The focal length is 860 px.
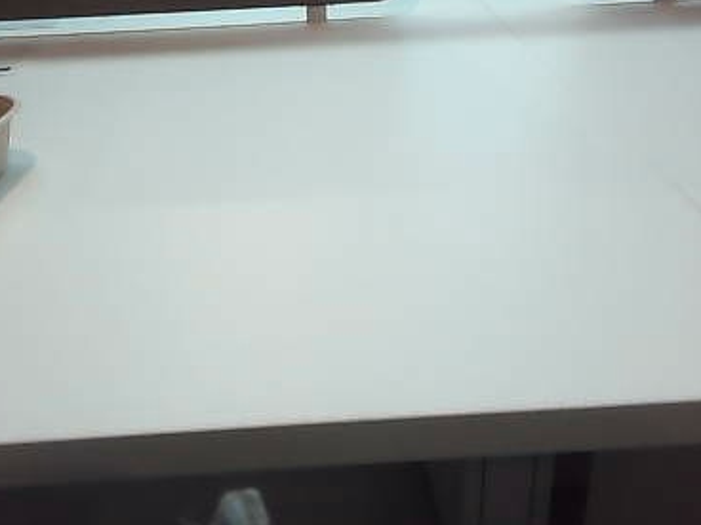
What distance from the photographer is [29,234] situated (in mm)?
522

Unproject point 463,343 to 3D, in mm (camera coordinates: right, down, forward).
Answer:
(53, 38, 419)

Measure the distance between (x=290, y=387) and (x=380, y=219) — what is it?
0.551 ft

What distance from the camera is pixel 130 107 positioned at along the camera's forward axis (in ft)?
2.360

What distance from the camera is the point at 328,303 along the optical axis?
0.450 meters

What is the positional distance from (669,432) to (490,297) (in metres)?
0.106

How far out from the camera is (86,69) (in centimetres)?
81.6

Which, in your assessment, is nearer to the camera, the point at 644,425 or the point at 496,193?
the point at 644,425

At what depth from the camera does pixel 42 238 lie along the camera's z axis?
1.702 feet

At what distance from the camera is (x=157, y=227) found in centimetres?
52.9

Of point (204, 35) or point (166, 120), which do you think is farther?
point (204, 35)

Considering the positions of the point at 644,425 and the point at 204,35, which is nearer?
the point at 644,425

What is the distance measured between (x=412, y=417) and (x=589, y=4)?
75.0cm

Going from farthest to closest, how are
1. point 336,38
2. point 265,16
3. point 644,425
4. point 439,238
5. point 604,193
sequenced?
1. point 265,16
2. point 336,38
3. point 604,193
4. point 439,238
5. point 644,425

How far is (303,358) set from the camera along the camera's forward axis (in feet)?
1.344

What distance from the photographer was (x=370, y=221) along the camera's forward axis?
0.528 metres

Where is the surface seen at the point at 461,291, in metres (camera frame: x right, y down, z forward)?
(0.058, 0.015, 0.457)

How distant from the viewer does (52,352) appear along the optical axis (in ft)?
1.365

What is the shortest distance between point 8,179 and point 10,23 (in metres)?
0.450

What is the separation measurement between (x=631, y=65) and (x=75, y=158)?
49.1cm

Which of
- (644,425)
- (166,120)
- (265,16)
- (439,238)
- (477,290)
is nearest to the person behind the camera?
(644,425)

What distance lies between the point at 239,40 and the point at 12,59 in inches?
9.18

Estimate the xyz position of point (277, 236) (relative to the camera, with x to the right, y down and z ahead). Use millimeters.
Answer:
(-44, -15, 513)
